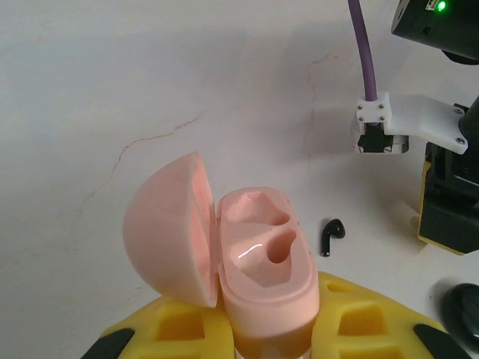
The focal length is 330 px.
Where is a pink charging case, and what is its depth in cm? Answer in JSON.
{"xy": [183, 248], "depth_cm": 6.5}
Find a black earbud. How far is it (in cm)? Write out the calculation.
Position in the image: (334, 230)
Opposite edges: (321, 248), (341, 222)
Apparent size = √((341 - 321)² + (248 - 222)²) = 33 px
Physical size ≈ 2.7 cm
Depth = focal length · physical size / apparent size = 330 · 2.7 / 33 = 27.0 cm
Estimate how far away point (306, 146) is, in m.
0.316
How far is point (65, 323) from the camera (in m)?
0.177
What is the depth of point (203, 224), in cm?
8.0
